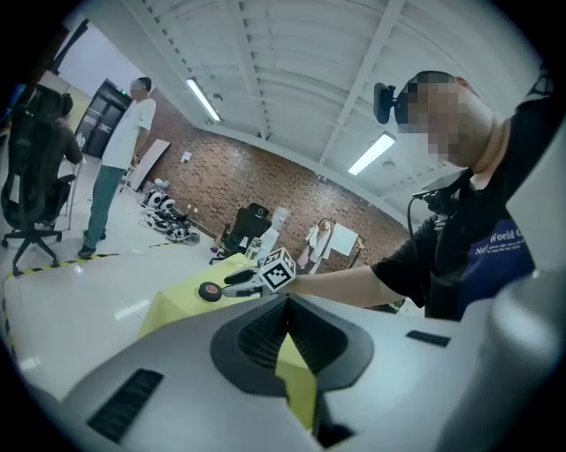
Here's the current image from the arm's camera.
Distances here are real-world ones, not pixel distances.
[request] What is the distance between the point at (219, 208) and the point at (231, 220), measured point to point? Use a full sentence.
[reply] The distance from the point at (219, 208) to the point at (231, 220) is 0.42 m.
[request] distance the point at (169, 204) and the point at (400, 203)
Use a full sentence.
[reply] Taking depth into account, the point at (169, 204) and the point at (400, 203) are 5.95 m apart.
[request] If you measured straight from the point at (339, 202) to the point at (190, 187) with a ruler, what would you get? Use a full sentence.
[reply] The estimated distance from the point at (190, 187) to the point at (339, 202) is 3.79 m.
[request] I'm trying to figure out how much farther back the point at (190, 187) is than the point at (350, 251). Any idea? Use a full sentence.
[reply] The depth gap between the point at (350, 251) and the farther point at (190, 187) is 0.40 m.
